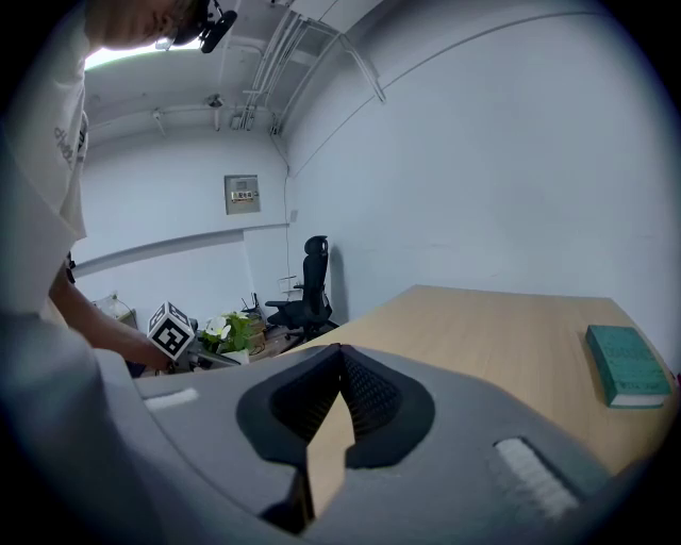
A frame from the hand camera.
The surface at (289, 132) is at a depth of 1.81m.
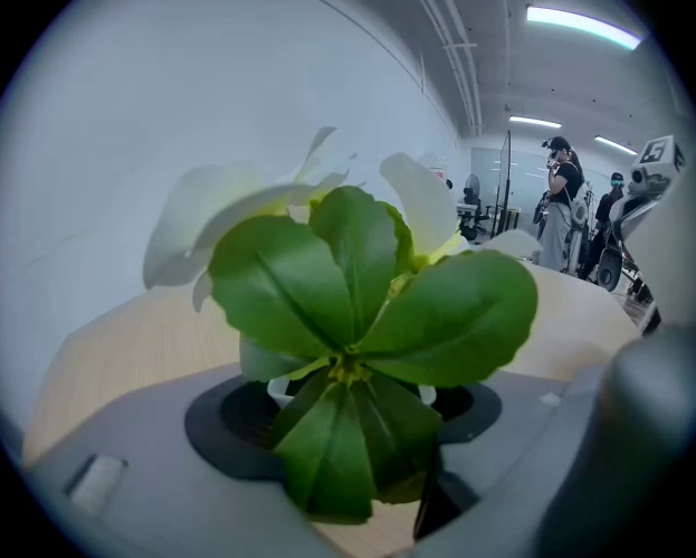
The surface at (467, 224) is at a depth of 2.09m.
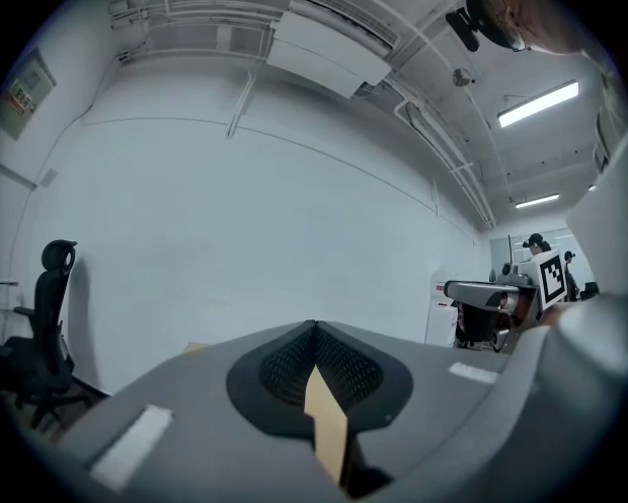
The surface at (266, 173) is at a depth of 0.87m.
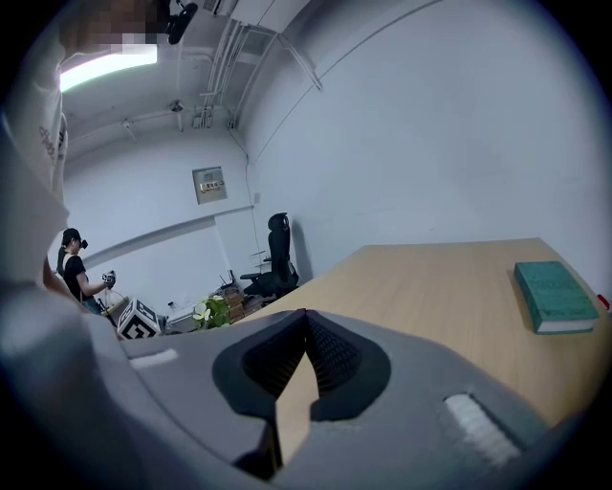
The surface at (324, 304) is at a depth of 0.43m.
